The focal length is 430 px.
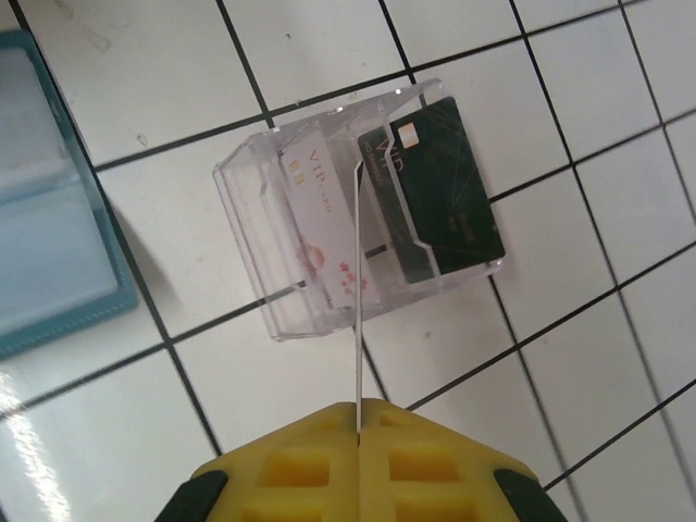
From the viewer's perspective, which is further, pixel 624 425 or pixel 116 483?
pixel 624 425

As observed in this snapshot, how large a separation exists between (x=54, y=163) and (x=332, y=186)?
144 mm

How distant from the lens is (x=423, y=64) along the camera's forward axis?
28.4 centimetres

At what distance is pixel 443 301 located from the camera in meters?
0.281

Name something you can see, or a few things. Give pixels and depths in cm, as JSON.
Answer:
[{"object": "thin card", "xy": [324, 223], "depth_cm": 25.6}]

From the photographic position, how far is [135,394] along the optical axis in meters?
0.226

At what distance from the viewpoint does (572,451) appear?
11.99 inches

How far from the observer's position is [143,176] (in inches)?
9.14

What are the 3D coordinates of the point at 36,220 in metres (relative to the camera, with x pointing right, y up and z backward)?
(-0.151, 0.022, -0.206)

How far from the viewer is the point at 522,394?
0.967 ft

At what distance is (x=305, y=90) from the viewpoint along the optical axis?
0.260 meters

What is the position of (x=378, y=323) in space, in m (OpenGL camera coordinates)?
(0.019, -0.036, -0.267)

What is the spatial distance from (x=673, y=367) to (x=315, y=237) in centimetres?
30.4

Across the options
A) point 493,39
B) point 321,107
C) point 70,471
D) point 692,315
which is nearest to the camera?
point 70,471

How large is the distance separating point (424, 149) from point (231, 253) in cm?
12.0

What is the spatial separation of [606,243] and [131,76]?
1.106 feet

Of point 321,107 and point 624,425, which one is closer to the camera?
point 321,107

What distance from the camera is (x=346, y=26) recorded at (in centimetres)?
26.9
